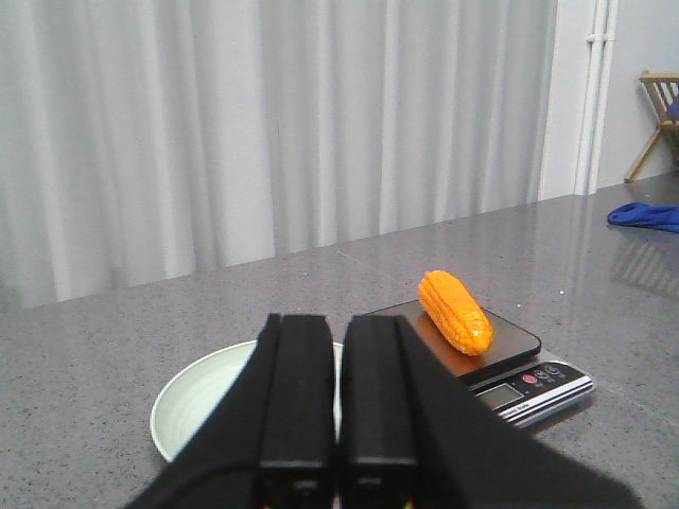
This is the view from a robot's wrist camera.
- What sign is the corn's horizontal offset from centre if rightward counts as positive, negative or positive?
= positive
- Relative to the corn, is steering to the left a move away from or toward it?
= away from
